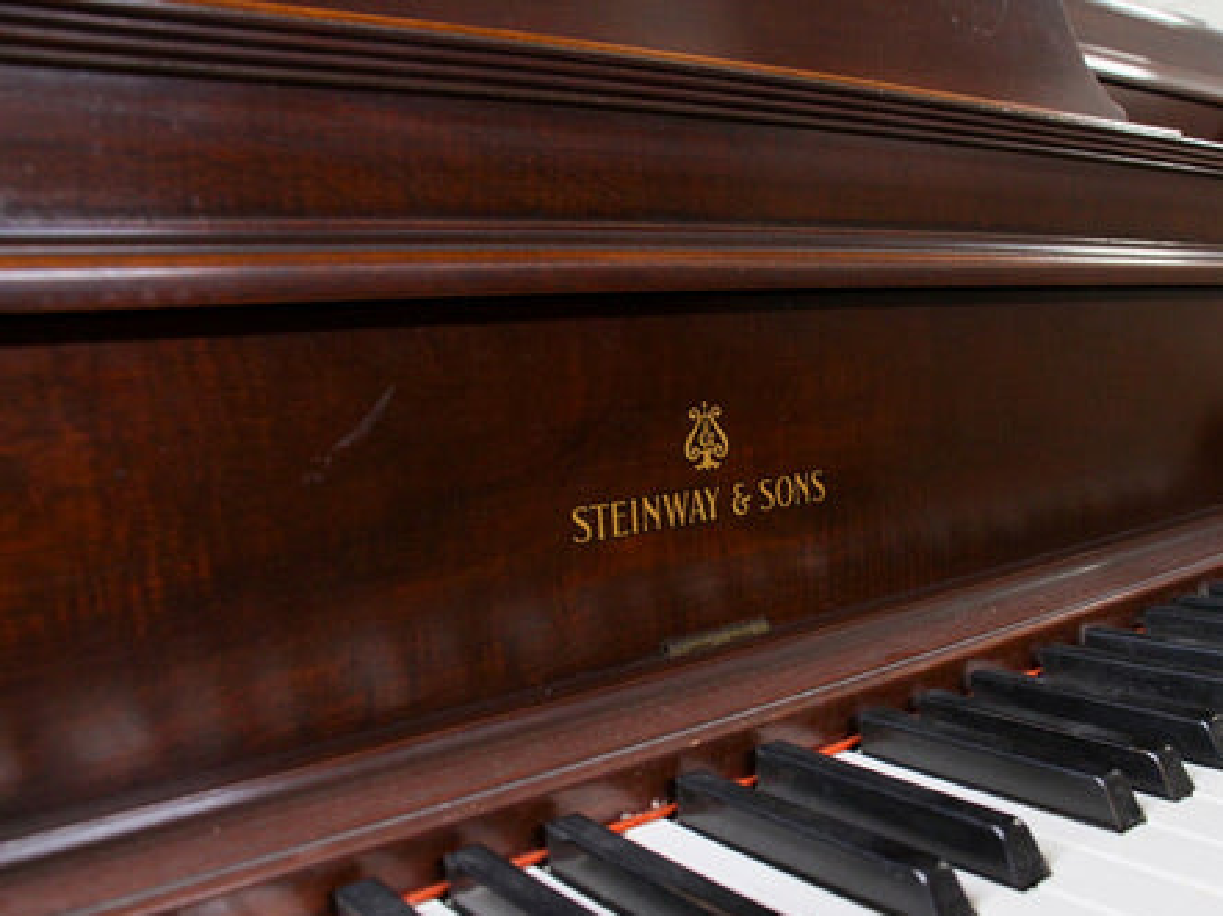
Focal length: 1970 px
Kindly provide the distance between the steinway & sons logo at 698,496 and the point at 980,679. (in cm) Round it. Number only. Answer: 11
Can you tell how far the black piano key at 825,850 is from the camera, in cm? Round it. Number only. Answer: 49
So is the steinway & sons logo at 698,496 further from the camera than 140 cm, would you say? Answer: No.
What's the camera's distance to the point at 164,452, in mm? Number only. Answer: 480
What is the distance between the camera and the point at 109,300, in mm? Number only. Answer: 461
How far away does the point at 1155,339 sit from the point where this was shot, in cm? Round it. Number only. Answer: 76
